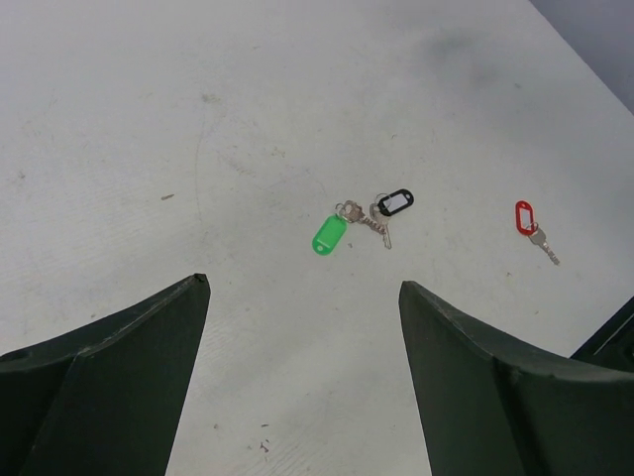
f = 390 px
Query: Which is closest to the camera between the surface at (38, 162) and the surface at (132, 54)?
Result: the surface at (38, 162)
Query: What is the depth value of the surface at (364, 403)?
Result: 0.345 metres
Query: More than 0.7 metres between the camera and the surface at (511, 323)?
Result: no
